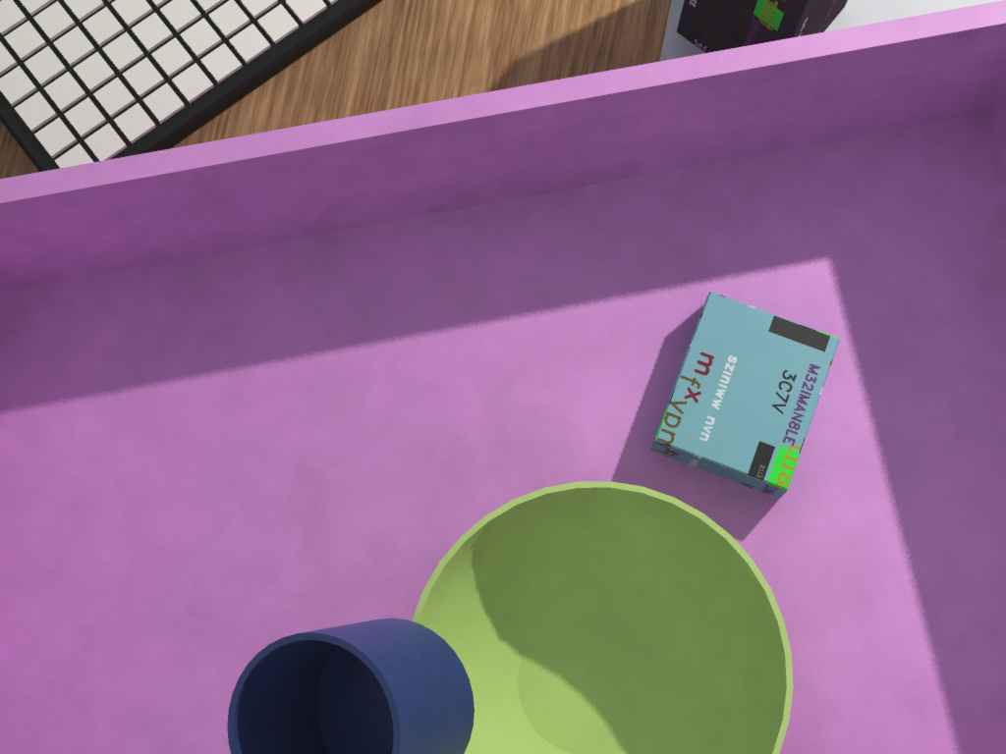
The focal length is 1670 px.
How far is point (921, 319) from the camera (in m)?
0.883
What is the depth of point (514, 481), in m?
0.858
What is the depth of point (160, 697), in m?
0.828
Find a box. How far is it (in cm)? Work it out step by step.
Location: (746, 395)
Edge pixels: (717, 474), (776, 315)
Span in pixels = √((776 − 717)² + (474 − 315)²) = 170 px
Physical span ≈ 8.8 cm
Depth = focal length × physical span / span in pixels = 1670 × 8.8 / 170 = 86.4 cm
